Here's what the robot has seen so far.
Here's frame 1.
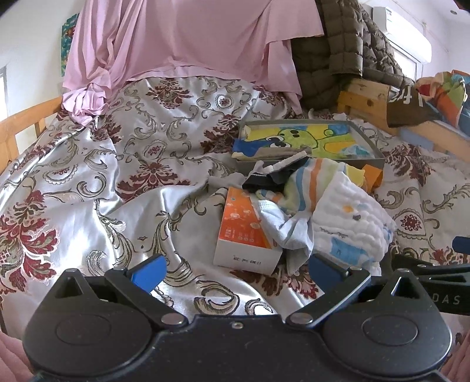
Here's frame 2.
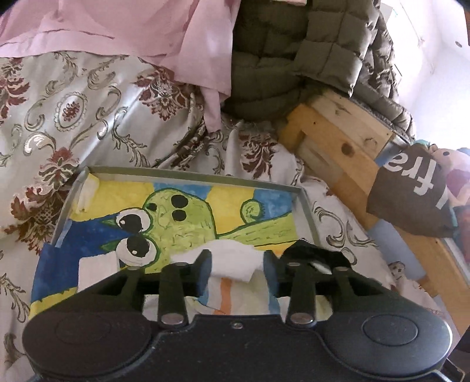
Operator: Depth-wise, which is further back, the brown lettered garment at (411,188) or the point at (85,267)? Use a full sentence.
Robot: Of the brown lettered garment at (411,188) and the point at (85,267), the one farther from the camera is the brown lettered garment at (411,188).
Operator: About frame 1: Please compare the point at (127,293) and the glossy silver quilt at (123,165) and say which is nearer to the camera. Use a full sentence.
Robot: Comparing how far the point at (127,293) and the glossy silver quilt at (123,165) are from the camera, the nearer is the point at (127,293).
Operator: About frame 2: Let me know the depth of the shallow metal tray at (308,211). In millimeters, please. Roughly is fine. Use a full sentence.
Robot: From where the picture was taken, the shallow metal tray at (308,211) is about 336 mm away.
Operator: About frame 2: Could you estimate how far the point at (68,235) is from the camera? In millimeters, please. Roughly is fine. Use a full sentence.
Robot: The depth of the point at (68,235) is 219 mm.
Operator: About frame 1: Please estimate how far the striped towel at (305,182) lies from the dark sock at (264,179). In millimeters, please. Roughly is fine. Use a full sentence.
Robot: The vector from the striped towel at (305,182) to the dark sock at (264,179) has a length of 64 mm.
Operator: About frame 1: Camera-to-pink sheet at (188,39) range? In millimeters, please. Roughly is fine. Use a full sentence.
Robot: The range from the camera to the pink sheet at (188,39) is 830 mm.
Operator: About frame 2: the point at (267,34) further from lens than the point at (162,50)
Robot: no
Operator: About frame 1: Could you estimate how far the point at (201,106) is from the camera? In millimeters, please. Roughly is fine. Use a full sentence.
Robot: The point at (201,106) is at a depth of 658 mm.
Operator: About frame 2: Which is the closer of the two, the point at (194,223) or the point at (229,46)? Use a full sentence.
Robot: For the point at (194,223) versus the point at (229,46), closer to the camera is the point at (194,223).
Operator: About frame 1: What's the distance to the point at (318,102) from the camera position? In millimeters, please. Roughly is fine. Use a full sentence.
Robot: The image puts the point at (318,102) at a depth of 805 mm.
